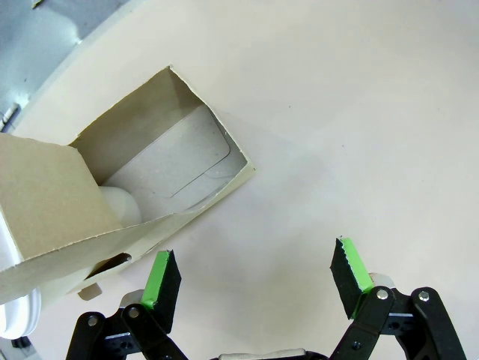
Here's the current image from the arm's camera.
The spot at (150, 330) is 161 millimeters above the table.
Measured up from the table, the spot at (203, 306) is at 0 millimeters.
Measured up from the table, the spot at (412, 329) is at 144 millimeters.
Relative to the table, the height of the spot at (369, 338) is 160 millimeters.
